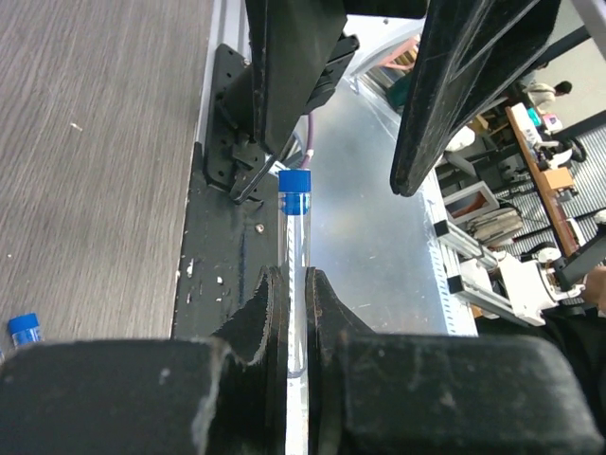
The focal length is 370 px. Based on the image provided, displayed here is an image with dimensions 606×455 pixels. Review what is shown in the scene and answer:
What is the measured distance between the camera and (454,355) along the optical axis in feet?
0.109

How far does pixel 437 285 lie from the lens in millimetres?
636

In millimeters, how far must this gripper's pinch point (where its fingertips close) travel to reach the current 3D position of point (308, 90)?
77

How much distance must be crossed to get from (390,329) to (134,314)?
1.070ft

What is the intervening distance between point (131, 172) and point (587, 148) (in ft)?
14.807

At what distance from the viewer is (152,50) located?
1.201 feet

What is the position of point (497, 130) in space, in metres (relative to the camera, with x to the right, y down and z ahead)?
(2.074, -1.061, 3.950)

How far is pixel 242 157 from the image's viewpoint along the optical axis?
379mm

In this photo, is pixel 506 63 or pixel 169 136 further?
pixel 169 136

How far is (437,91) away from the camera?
104 mm

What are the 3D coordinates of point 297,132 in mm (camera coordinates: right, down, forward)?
(-8, -131, 501)

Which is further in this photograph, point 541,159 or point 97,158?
point 541,159

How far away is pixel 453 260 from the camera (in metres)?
0.732

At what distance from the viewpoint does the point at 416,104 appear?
10.7 cm

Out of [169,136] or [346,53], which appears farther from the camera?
[169,136]

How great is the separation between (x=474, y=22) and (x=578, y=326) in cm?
123.3

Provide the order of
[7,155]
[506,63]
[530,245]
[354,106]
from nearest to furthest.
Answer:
[506,63]
[7,155]
[354,106]
[530,245]

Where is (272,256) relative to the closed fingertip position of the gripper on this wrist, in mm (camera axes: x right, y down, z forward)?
(-28, 9, 225)

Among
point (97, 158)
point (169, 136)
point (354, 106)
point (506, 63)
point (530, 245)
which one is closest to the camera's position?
point (506, 63)

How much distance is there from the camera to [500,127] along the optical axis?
155.59 inches

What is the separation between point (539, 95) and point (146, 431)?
503.4cm

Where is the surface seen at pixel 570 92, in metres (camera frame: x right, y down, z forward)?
(2.832, -1.455, 3.904)

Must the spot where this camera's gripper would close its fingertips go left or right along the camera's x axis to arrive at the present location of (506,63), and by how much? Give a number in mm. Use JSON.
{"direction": "right", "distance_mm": 74}

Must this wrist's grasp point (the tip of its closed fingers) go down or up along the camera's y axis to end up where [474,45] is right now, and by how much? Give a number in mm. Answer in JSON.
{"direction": "up", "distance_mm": 73}

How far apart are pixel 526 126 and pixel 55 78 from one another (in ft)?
10.511

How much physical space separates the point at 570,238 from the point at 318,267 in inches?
101.83

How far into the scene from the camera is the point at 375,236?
1.784ft
